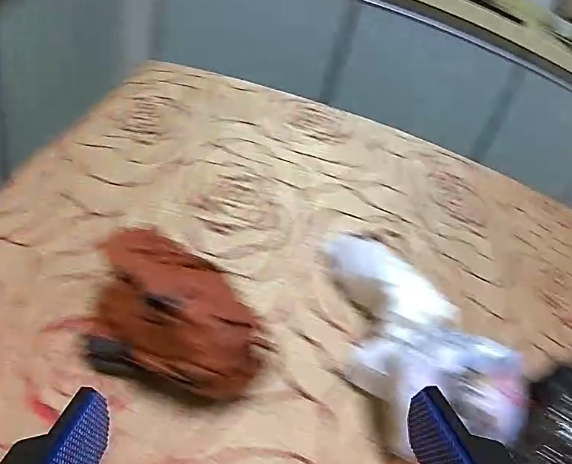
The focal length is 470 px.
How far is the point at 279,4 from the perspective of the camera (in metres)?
0.821

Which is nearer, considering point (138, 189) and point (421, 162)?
point (138, 189)

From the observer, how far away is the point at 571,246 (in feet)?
1.287

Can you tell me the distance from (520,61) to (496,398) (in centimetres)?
86.3

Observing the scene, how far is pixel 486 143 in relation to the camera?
3.154 ft

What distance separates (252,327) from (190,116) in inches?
9.42

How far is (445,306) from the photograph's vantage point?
0.235m

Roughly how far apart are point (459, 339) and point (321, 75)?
78.1cm

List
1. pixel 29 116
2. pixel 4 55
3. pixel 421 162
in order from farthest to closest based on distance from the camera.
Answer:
pixel 29 116 > pixel 4 55 > pixel 421 162

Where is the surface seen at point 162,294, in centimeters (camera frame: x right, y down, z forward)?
(-4.6, 2.3, 16.9)

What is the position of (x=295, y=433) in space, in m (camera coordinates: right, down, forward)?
(0.005, 0.089, 0.194)

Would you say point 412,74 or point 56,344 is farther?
point 412,74

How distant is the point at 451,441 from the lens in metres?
0.089

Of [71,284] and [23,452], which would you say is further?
[71,284]

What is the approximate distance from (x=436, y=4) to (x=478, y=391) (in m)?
0.811

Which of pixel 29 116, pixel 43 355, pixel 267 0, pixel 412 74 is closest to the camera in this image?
pixel 43 355

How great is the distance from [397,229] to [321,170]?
7.5cm

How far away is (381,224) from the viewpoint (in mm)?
324

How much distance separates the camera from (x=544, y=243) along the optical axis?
1.240 ft

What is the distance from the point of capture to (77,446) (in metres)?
0.087

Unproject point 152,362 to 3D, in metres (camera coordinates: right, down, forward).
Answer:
(-0.051, 0.049, 0.169)

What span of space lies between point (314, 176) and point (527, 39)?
749mm

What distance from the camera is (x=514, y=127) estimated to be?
3.045ft
